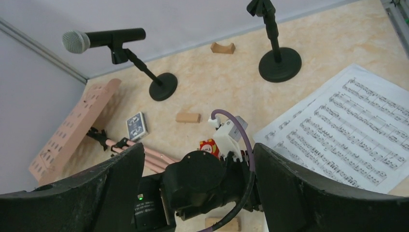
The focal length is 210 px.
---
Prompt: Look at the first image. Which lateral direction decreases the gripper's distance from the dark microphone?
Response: Left.

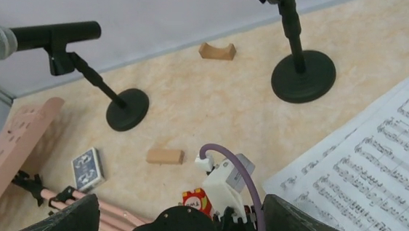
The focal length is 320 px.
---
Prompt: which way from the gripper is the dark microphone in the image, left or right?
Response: Left.

